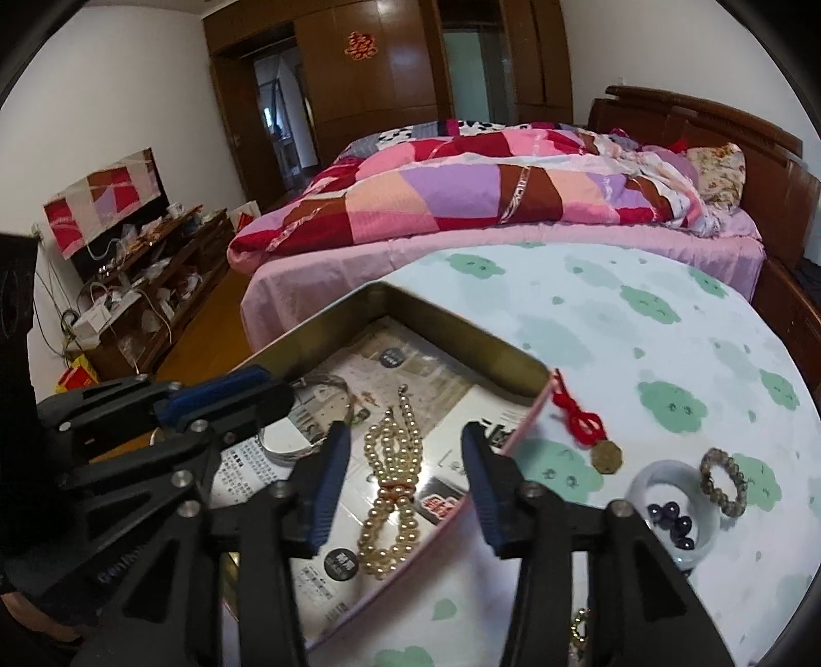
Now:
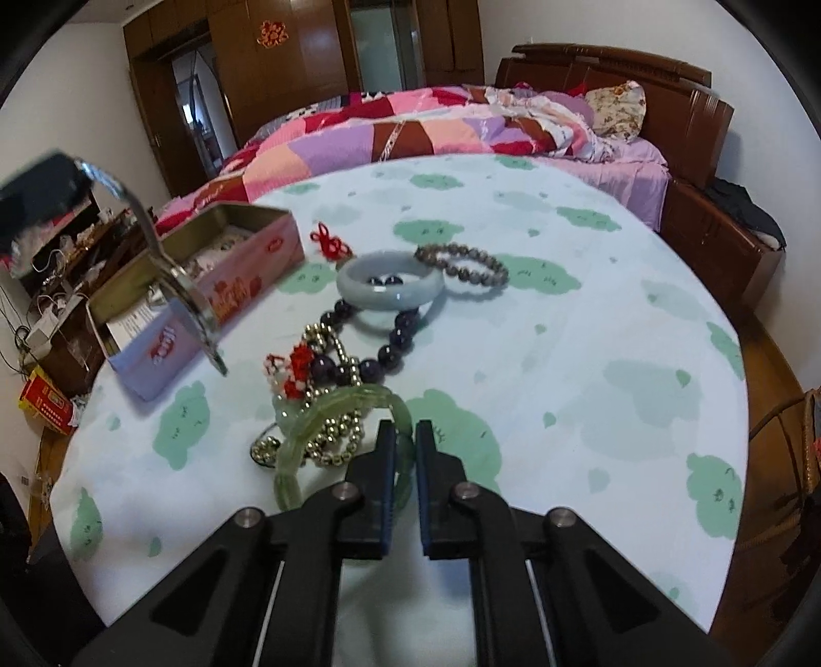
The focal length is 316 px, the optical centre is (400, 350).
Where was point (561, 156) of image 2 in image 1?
[677, 227]
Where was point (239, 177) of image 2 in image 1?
[340, 201]
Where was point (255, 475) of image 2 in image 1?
out of view
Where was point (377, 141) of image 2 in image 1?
[505, 188]
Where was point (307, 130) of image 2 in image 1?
[416, 157]
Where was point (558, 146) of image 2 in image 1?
[675, 216]
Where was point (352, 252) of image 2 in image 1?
[606, 435]
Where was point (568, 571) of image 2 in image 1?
on the gripper
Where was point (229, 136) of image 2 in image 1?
[308, 144]
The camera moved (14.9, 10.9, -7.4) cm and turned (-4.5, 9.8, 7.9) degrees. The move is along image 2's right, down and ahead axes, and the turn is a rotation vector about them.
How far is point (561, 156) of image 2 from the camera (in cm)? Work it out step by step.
In image 1: (677, 227)
Lens distortion: too large to triangulate
Depth by eye ≈ 83.6 cm
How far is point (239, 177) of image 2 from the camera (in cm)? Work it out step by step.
In image 1: (340, 201)
Lens distortion: too large to triangulate
Depth by eye ≈ 75.6 cm
